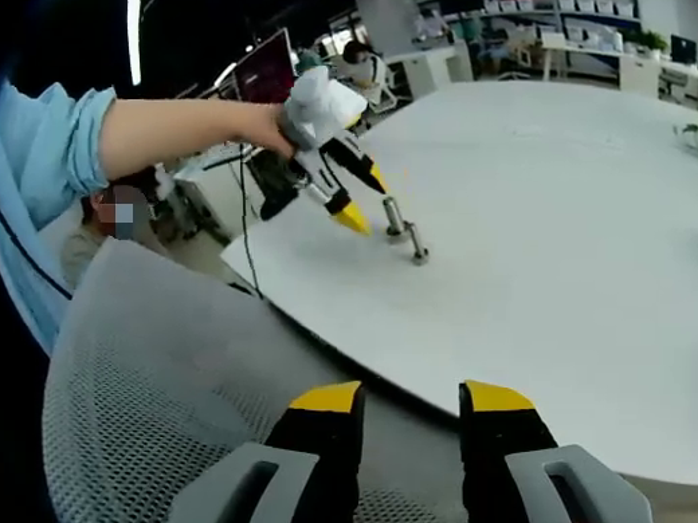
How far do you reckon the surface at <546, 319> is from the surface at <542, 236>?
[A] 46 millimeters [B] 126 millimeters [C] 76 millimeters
B
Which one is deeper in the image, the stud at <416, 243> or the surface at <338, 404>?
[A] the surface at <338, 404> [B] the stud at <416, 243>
B
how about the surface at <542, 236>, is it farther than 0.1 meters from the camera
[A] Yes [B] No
A
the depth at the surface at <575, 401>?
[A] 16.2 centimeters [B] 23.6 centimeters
A
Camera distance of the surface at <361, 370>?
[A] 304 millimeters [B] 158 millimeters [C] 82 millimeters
A
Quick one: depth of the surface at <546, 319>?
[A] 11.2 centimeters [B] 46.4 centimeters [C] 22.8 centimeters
C
